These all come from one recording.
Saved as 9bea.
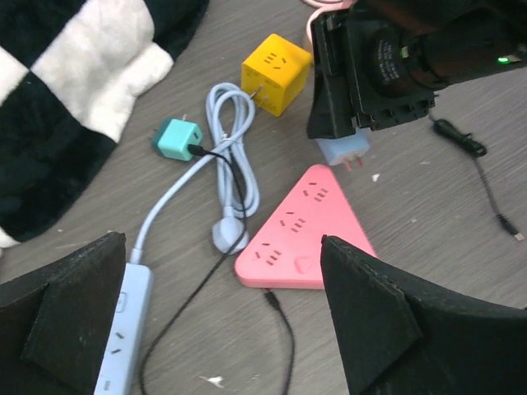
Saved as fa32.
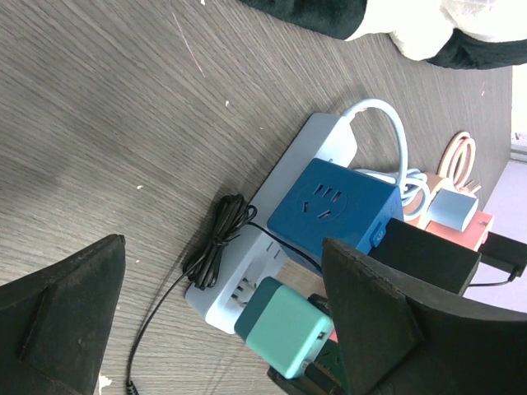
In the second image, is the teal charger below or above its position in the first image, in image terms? below
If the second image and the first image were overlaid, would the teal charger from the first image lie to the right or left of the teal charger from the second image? left
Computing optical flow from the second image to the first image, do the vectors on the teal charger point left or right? left
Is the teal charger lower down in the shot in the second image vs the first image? yes
